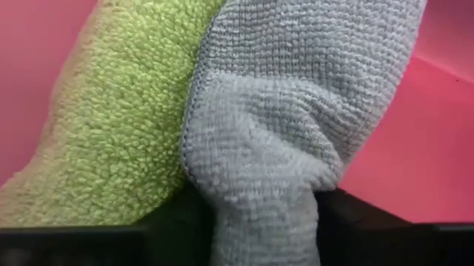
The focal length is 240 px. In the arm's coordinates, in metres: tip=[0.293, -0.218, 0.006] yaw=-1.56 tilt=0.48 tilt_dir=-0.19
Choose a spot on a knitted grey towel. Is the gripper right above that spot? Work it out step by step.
Knitted grey towel: at (297, 126)
Spot straight below the gripper: (258, 173)
Offset right in the image ~ 0.005 m
Offset up in the image ~ 0.016 m
Image right, in the arm's axes = (cos(yaw), sin(yaw)) = (cos(-1.56), sin(-1.56)) = (0.011, -1.000)
Image up, in the arm's axes = (-sin(yaw), cos(yaw)) = (1.000, 0.011)
Move = offset right * image right + offset up * image up = 0.005 * (0.011, -1.000) + 0.016 * (1.000, 0.011) = (0.016, -0.005) m
New position = tip + move = (0.293, -0.218) + (0.016, -0.005) = (0.309, -0.223) m
Length of the move = sqrt(0.016**2 + (-0.005)**2) = 0.017 m
Lined up (within 0.02 m)? 0.017 < 0.02, so yes
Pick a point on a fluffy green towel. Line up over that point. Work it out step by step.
Fluffy green towel: at (118, 126)
Spot straight below the gripper: (258, 173)
Offset right in the image ~ -0.053 m
Offset up in the image ~ 0.017 m
Image right, in the arm's axes = (cos(yaw), sin(yaw)) = (cos(-1.56), sin(-1.56)) = (0.011, -1.000)
Image up, in the arm's axes = (-sin(yaw), cos(yaw)) = (1.000, 0.011)
Move = offset right * image right + offset up * image up = -0.053 * (0.011, -1.000) + 0.017 * (1.000, 0.011) = (0.016, 0.053) m
New position = tip + move = (0.293, -0.218) + (0.016, 0.053) = (0.309, -0.165) m
Length of the move = sqrt(0.016**2 + 0.053**2) = 0.055 m
Lined up before the move (within 0.02 m)? 0.055 >= 0.02, so no
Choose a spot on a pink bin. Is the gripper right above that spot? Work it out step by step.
Pink bin: at (385, 162)
Spot straight below the gripper: (258, 173)
Offset right in the image ~ 0.077 m
Offset up in the image ~ 0.004 m
Image right, in the arm's axes = (cos(yaw), sin(yaw)) = (cos(-1.56), sin(-1.56)) = (0.011, -1.000)
Image up, in the arm's axes = (-sin(yaw), cos(yaw)) = (1.000, 0.011)
Move = offset right * image right + offset up * image up = 0.077 * (0.011, -1.000) + 0.004 * (1.000, 0.011) = (0.005, -0.077) m
New position = tip + move = (0.293, -0.218) + (0.005, -0.077) = (0.298, -0.295) m
Length of the move = sqrt(0.005**2 + (-0.077)**2) = 0.077 m
Lined up (within 0.02 m)? 0.077 >= 0.02, so no
